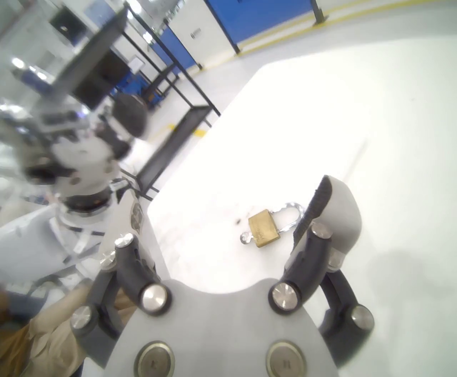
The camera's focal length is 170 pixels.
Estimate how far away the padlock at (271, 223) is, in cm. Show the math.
Actual size ~ 10.2 cm
Edge pixels: (240, 240), (302, 207)
Size in pixels = sqrt((302 - 240)**2 + (240 - 207)**2) = 70 px
Distance from the camera = focal length * actual size / size in pixels = 170 * 10.2 / 70 = 24.8 cm
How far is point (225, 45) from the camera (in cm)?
296.2
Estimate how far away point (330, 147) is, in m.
0.25
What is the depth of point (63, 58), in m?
3.31
